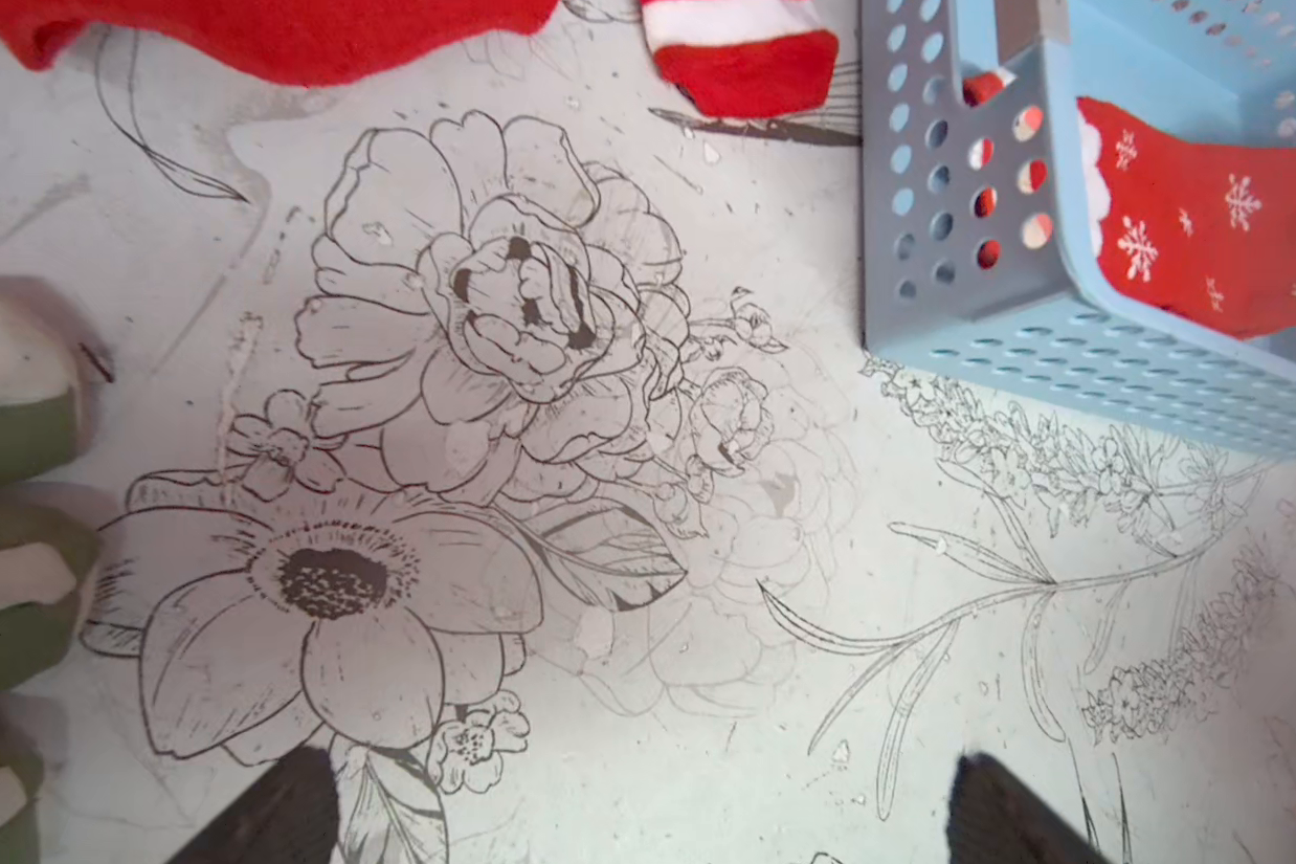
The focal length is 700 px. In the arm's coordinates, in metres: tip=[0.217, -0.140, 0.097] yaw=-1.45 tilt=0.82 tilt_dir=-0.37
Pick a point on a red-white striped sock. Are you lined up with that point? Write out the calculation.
Red-white striped sock: at (745, 49)
Where the gripper would land if lowered vertically: (482, 694)
Gap right in the picture ≈ 0.076 m
Gap up in the picture ≈ 0.183 m
Picture right, in the arm's axes = (cos(yaw), sin(yaw)) = (cos(-1.45), sin(-1.45)) = (0.121, -0.993)
Picture up, in the arm's axes = (-sin(yaw), cos(yaw)) = (0.993, 0.121)
Move = gap right × picture right + gap up × picture up = 0.076 × (0.121, -0.993) + 0.183 × (0.993, 0.121) = (0.191, -0.053) m
New position = tip + move = (0.217, -0.140) + (0.191, -0.053) = (0.408, -0.193) m
Length of the move = √(0.191² + (-0.053)²) = 0.198 m
Lined up (within 0.02 m)? 0.198 ≥ 0.02, so no
